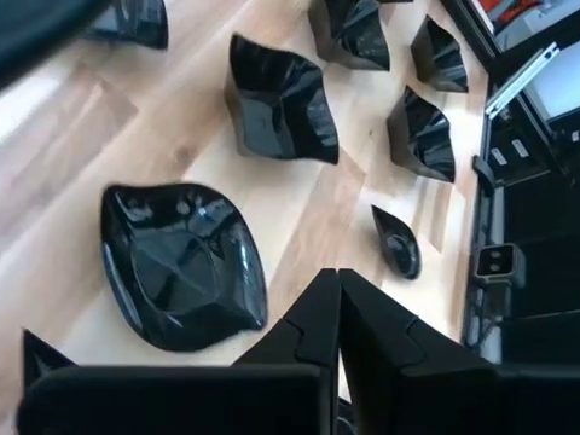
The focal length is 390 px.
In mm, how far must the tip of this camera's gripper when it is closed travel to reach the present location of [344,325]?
22

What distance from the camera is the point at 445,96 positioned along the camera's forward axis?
54.0 centimetres

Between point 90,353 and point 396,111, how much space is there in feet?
1.17

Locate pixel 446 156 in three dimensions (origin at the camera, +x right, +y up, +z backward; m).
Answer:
(0.172, 0.067, -0.424)

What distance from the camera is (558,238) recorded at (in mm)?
1943

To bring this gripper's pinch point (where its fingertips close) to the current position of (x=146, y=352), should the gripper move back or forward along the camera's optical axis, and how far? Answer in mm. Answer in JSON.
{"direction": "forward", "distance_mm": 99}

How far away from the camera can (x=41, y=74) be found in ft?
0.70

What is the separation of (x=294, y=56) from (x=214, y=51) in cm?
6.0

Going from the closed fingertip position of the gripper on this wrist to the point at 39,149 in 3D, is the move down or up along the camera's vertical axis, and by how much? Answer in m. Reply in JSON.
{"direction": "up", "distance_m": 0.055}

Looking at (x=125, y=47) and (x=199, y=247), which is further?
(x=125, y=47)

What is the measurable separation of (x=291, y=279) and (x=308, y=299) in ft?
0.66

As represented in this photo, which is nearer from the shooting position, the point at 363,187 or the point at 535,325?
the point at 363,187

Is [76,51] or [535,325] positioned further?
[535,325]

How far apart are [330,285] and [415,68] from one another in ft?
1.59

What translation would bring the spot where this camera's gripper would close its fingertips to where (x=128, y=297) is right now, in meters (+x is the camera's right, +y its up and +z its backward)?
(-0.090, -0.018, -0.079)

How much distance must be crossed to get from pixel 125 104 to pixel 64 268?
0.10 meters

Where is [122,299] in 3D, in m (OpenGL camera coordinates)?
(-0.078, -0.038, -0.185)

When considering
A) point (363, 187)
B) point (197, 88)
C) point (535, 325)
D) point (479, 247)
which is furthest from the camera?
point (535, 325)

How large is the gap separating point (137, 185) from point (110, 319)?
0.08 m

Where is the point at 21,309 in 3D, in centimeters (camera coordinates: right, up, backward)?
(-12.2, -4.2, -18.0)

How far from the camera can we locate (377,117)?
41.2 centimetres

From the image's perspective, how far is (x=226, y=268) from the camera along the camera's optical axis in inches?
8.88

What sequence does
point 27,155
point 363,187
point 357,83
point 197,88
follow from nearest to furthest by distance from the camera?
point 27,155, point 197,88, point 363,187, point 357,83

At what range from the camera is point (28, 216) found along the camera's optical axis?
0.19m

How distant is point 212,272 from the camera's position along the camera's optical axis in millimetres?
219

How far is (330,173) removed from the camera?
34.0cm

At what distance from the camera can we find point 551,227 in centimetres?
200.9
